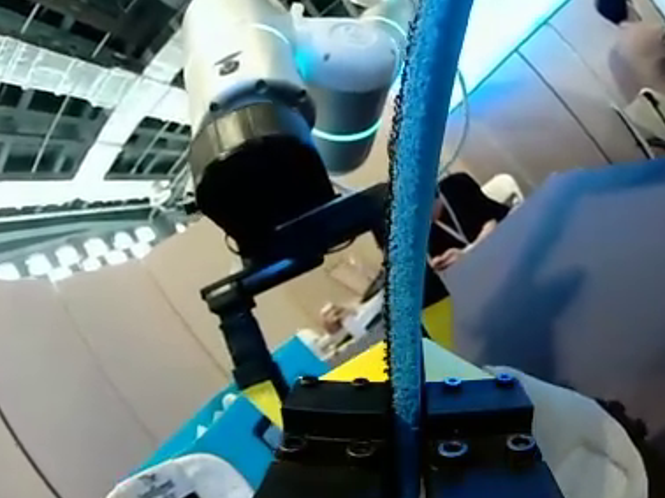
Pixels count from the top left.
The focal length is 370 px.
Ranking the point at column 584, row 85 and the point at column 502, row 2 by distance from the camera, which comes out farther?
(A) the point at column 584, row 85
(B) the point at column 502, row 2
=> A
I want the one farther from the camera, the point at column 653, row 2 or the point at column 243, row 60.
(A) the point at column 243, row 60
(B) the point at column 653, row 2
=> B
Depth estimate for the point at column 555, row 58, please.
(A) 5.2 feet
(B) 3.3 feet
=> A
